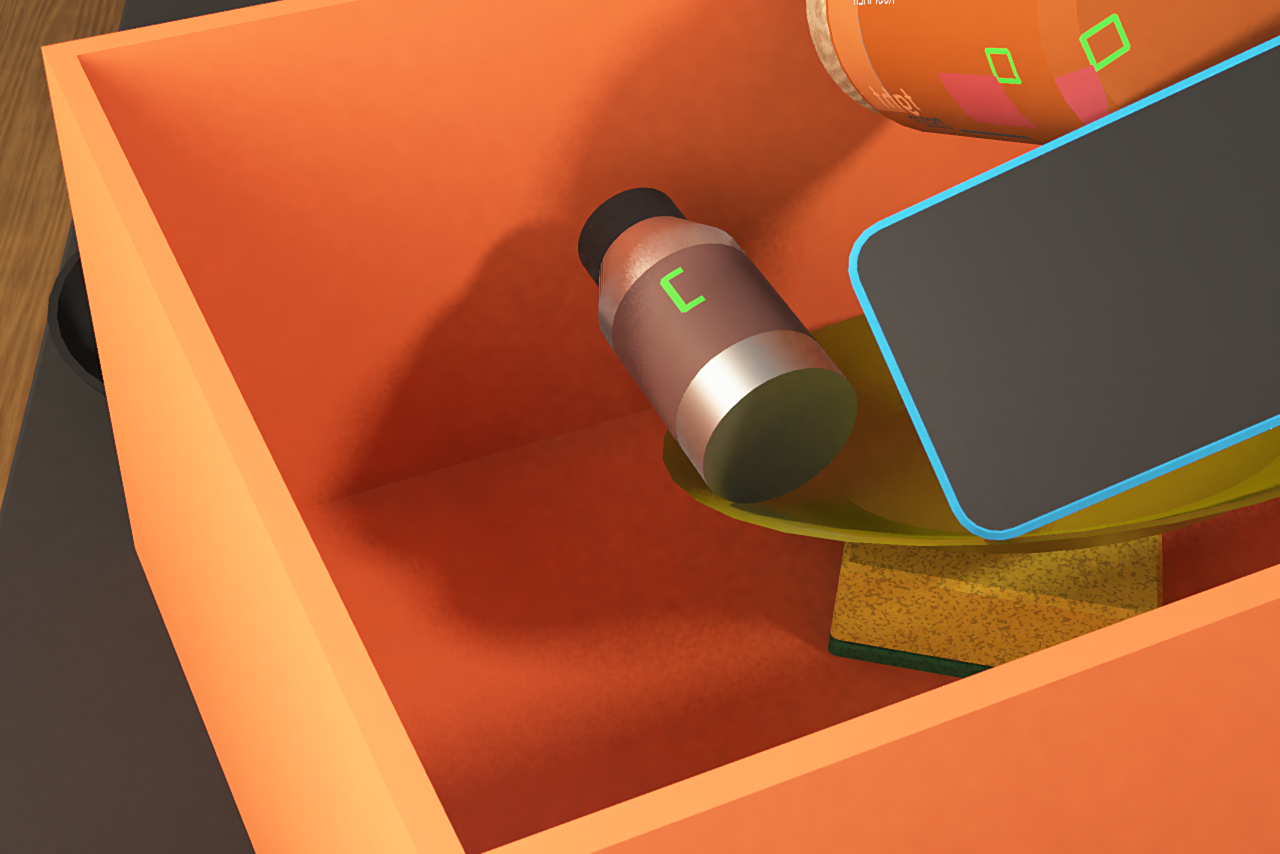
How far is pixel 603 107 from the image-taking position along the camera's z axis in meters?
0.539

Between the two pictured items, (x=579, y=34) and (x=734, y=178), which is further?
(x=734, y=178)

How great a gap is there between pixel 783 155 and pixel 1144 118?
6.98 inches

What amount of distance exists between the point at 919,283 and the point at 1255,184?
0.240 ft

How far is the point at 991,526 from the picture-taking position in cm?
41.9

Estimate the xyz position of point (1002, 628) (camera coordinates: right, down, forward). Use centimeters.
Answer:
(9.9, 5.5, 53.1)

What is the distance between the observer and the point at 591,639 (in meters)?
0.553

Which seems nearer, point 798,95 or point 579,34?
point 579,34

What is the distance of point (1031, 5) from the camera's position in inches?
16.62

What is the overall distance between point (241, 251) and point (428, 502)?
4.33 inches

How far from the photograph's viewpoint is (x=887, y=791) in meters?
0.328

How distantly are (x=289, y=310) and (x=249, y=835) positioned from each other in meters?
0.141

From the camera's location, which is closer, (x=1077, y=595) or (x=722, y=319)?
(x=722, y=319)

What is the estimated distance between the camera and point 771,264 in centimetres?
60.8

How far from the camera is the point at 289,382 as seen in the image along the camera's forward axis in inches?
21.73

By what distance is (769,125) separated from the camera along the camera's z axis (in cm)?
57.1

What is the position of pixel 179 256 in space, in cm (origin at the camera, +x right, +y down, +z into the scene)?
(-12.0, -4.4, 50.8)
